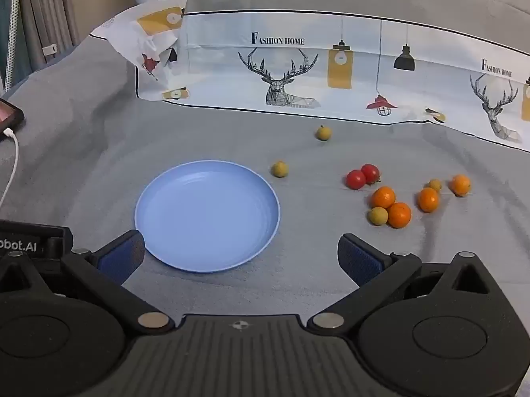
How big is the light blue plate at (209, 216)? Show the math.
Real size ≈ 19.4 cm
Opposite edges: (134, 216), (279, 216)
Size in pixels = 279 − 134 = 145 px
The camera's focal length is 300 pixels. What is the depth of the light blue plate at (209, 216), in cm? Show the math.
Depth = focal length × real size ÷ size in pixels = 300 × 19.4 ÷ 145 = 40.1 cm
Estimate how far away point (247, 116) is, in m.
0.61
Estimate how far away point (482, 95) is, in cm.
58.1
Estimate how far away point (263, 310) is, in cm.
30.5
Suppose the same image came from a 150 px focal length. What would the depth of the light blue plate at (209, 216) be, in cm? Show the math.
Depth = focal length × real size ÷ size in pixels = 150 × 19.4 ÷ 145 = 20.1 cm
